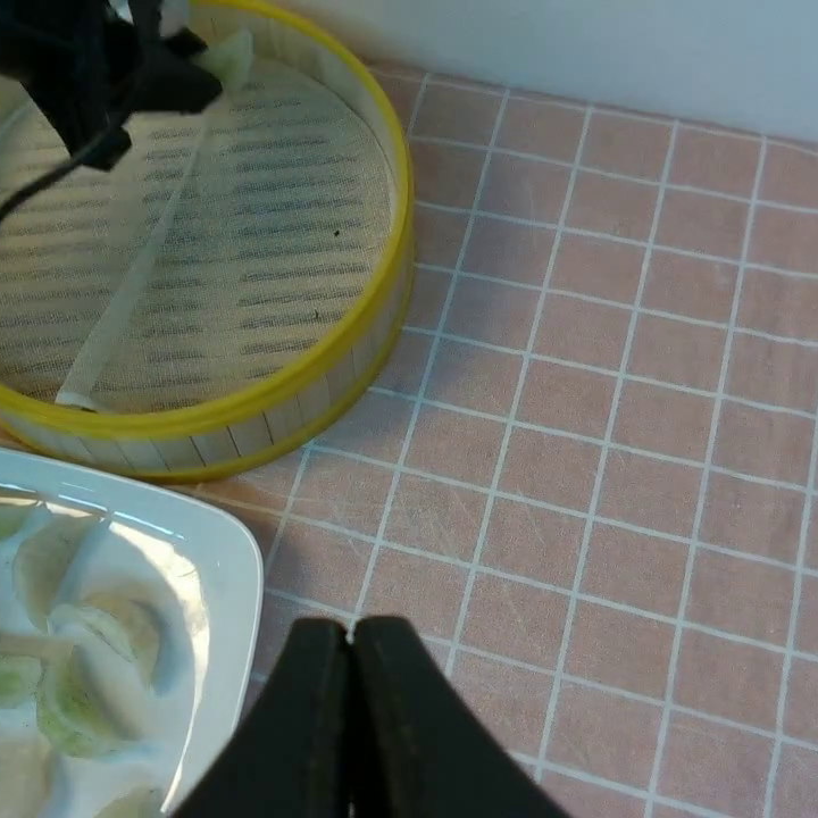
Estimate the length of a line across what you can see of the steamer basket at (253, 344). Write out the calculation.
Physical size ≈ 25.2 cm
Edge pixels: (54, 456), (378, 86)
Size in the image = √((378 − 54)² + (456 − 86)²) = 492 px
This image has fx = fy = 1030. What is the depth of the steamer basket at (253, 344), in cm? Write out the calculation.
Distance from the camera = focal length × physical size / size in the image = 1030 × 25.2 / 492 = 52.8 cm
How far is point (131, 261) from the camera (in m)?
0.555
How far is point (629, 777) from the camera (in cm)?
45.7
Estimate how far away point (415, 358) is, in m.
0.553
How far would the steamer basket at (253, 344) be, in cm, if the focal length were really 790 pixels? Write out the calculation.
Distance from the camera = focal length × physical size / size in the image = 790 × 25.2 / 492 = 40.5 cm
